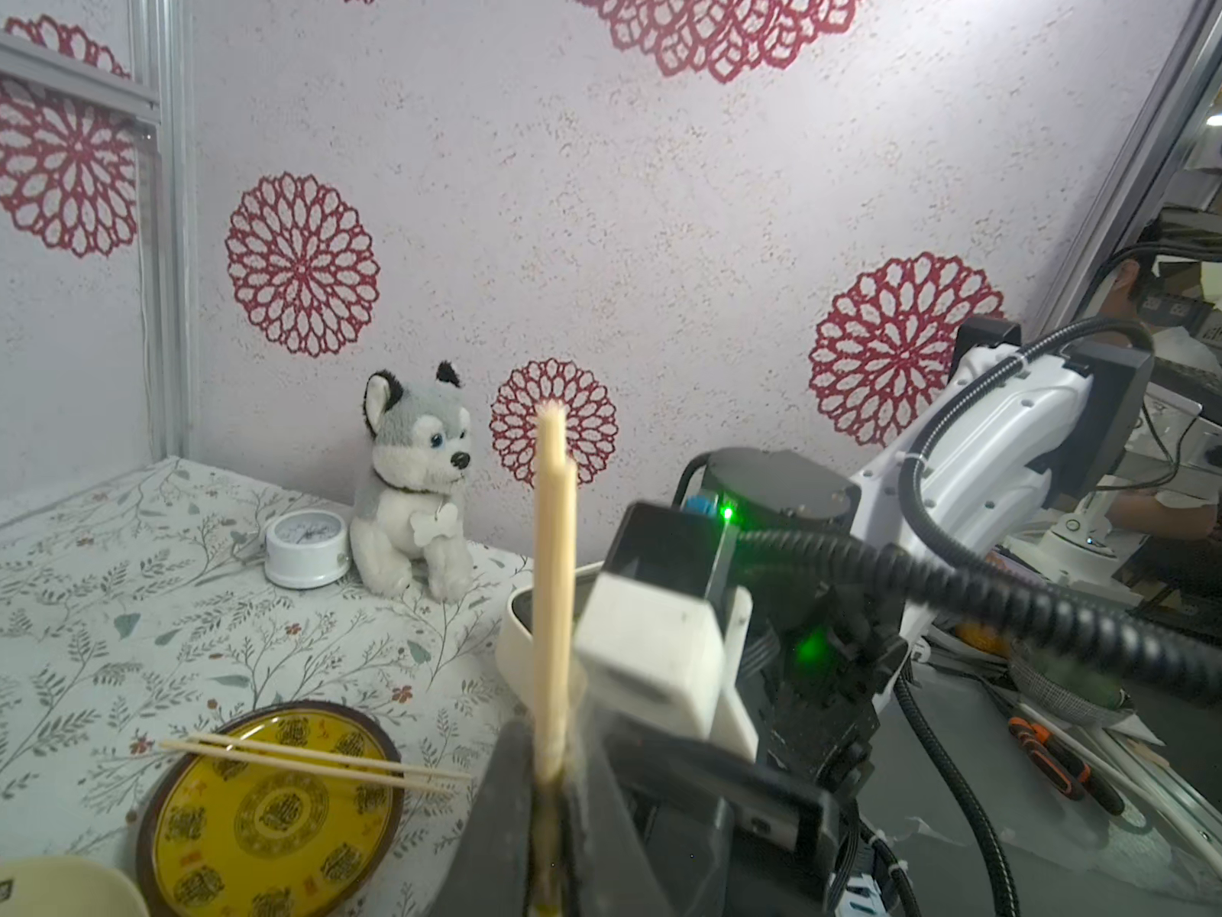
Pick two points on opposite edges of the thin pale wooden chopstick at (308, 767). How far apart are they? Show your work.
Physical size: about 20.0 cm
Edges: (159, 742), (452, 791)
Apparent size = sqrt((452 - 159)^2 + (791 - 742)^2) = 297 px
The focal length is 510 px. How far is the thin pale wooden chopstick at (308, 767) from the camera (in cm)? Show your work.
Distance = focal length * physical size / apparent size = 510 * 20.0 / 297 = 34.3 cm
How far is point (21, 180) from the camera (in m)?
0.51
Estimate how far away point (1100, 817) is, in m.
0.51
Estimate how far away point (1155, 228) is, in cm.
51.8
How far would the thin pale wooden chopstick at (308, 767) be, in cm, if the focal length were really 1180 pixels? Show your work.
Distance = focal length * physical size / apparent size = 1180 * 20.0 / 297 = 79.5 cm
